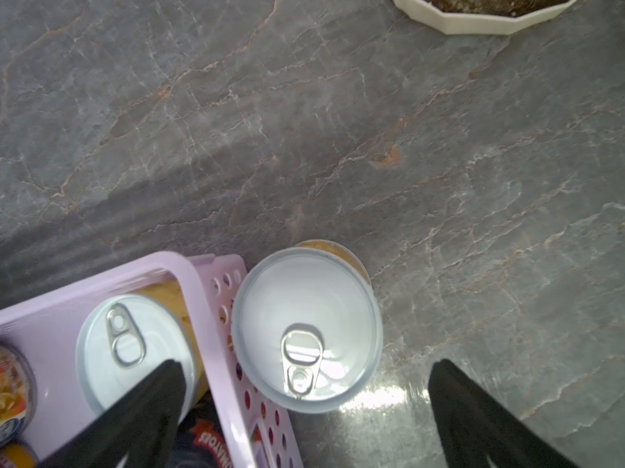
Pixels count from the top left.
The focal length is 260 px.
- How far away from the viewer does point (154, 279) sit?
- About 14.2 cm.
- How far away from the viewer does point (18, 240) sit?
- About 22.5 cm.
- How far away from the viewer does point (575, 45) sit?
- About 16.4 cm.
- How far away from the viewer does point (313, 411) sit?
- About 13.0 cm.
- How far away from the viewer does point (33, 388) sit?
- About 22.4 cm.
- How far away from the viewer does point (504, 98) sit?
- About 17.0 cm.
